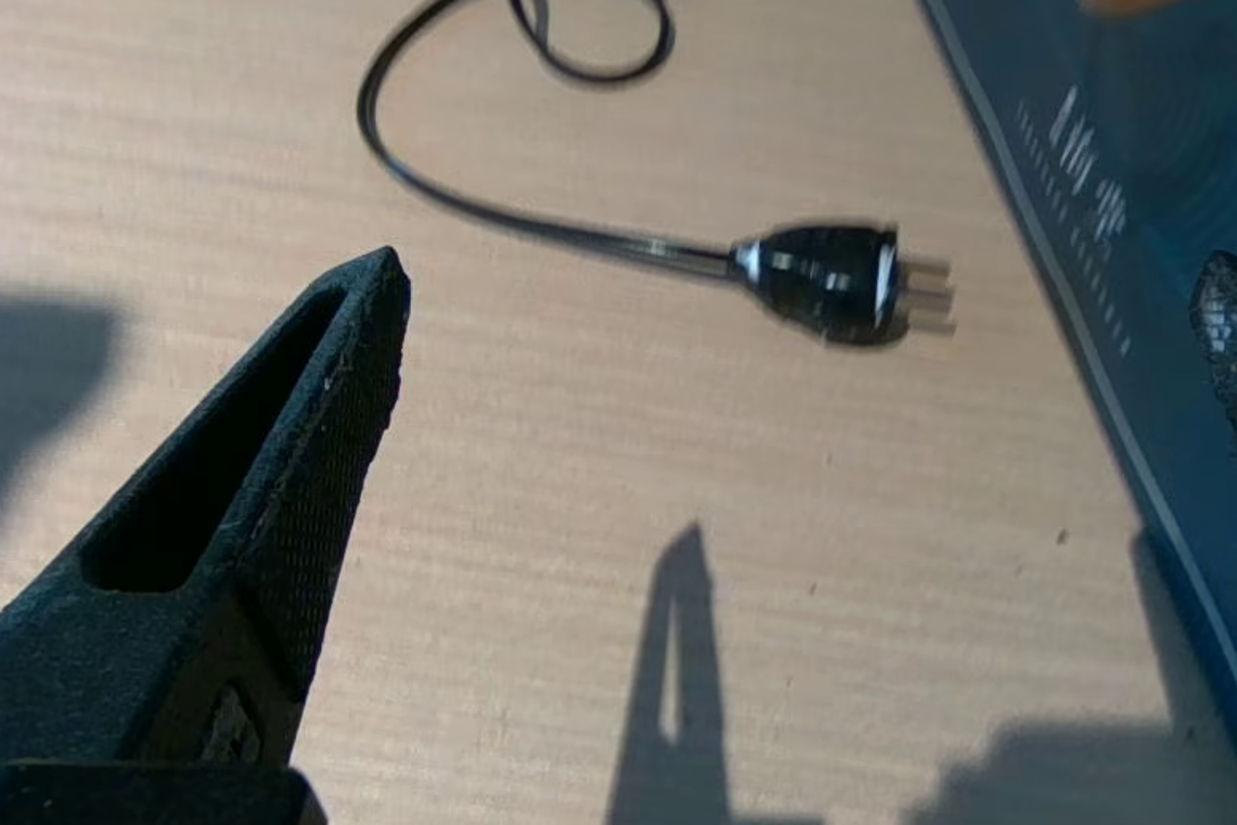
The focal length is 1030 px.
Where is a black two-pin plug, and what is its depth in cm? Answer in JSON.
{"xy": [833, 276], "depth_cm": 27.8}
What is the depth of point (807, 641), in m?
0.233
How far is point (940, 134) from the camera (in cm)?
35.0
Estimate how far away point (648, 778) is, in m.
0.210
